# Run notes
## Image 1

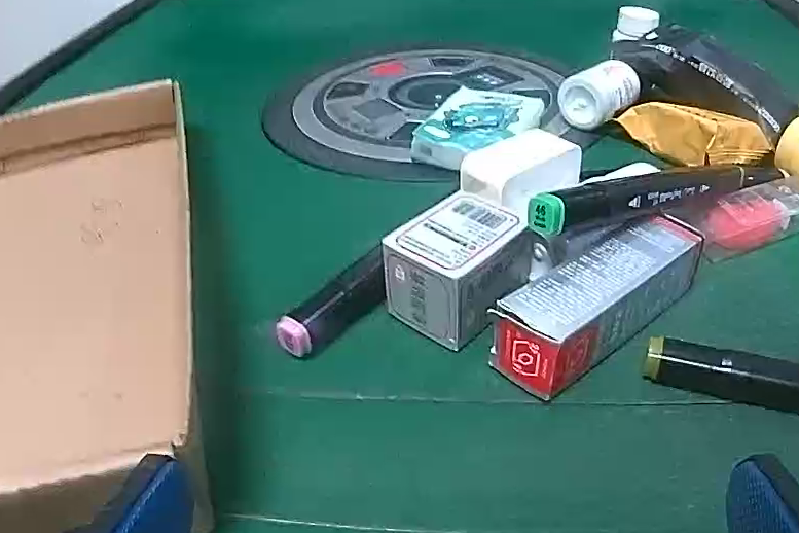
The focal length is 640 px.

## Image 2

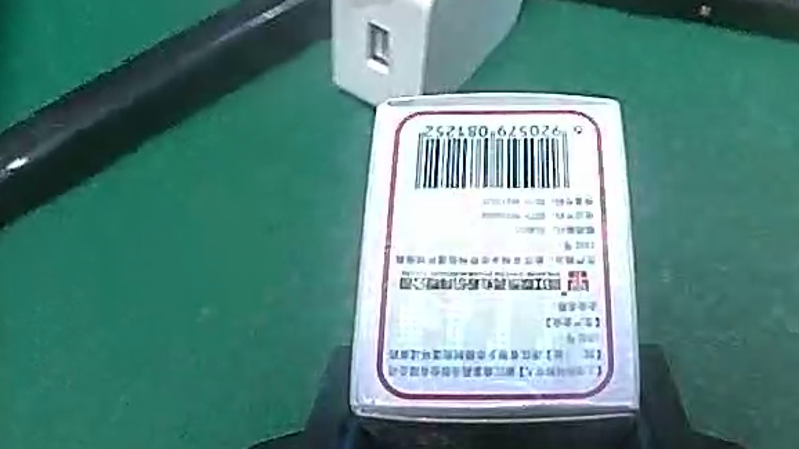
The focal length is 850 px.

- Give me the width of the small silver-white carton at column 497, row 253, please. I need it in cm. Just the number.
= 3.3
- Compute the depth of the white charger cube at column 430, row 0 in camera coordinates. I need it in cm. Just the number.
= 16.3
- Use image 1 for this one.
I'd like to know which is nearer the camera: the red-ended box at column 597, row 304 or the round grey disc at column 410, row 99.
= red-ended box
